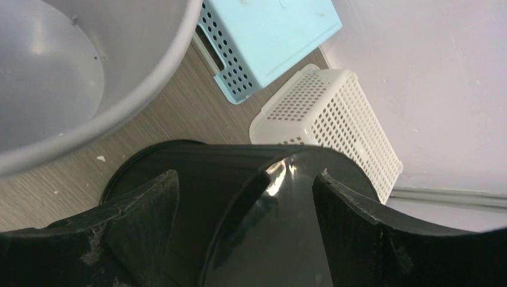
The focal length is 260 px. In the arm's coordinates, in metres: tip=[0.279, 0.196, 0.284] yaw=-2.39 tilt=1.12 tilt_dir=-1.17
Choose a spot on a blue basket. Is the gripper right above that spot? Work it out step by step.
Blue basket: at (263, 33)
Spot straight below the gripper: (237, 178)
Error right in the picture ≈ 0.151 m
Error up in the picture ≈ 0.229 m
Picture right, in the arm's axes = (cos(yaw), sin(yaw)) = (cos(-2.39), sin(-2.39)) = (-0.731, -0.683)
Picture up, in the arm's axes = (-sin(yaw), cos(yaw)) = (0.683, -0.731)
Move = error right × picture right + error up × picture up = 0.151 × (-0.731, -0.683) + 0.229 × (0.683, -0.731) = (0.046, -0.271) m
New position = tip + move = (0.279, 0.196) + (0.046, -0.271) = (0.325, -0.075) m
Length of the move = √(0.046² + (-0.271)²) = 0.275 m
Lined up (within 0.02 m)? 0.275 ≥ 0.02, so no
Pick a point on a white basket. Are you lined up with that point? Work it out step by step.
White basket: at (317, 113)
Spot straight below the gripper: (237, 178)
Error right in the picture ≈ 0.254 m
Error up in the picture ≈ 0.112 m
Picture right, in the arm's axes = (cos(yaw), sin(yaw)) = (cos(-2.39), sin(-2.39)) = (-0.731, -0.683)
Picture up, in the arm's axes = (-sin(yaw), cos(yaw)) = (0.683, -0.731)
Move = error right × picture right + error up × picture up = 0.254 × (-0.731, -0.683) + 0.112 × (0.683, -0.731) = (-0.109, -0.255) m
New position = tip + move = (0.279, 0.196) + (-0.109, -0.255) = (0.170, -0.059) m
Length of the move = √((-0.109)² + (-0.255)²) = 0.277 m
Lined up (within 0.02 m)? 0.277 ≥ 0.02, so no
